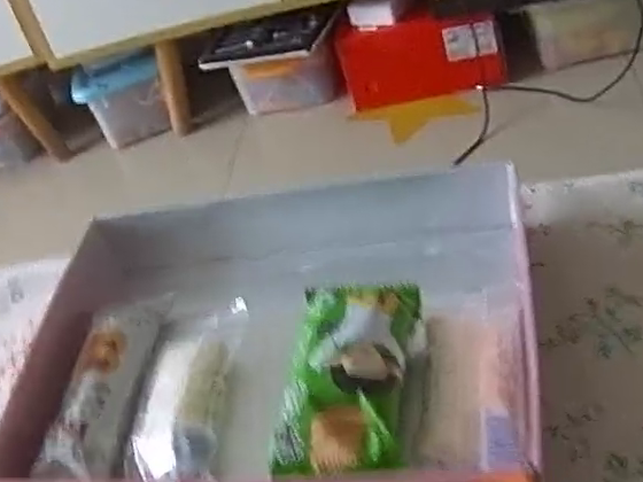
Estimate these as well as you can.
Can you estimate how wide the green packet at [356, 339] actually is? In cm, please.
4.7 cm
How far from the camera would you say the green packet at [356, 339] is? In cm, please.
36.5 cm
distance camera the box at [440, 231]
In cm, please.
46.2 cm
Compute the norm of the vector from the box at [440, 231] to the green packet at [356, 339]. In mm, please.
121 mm
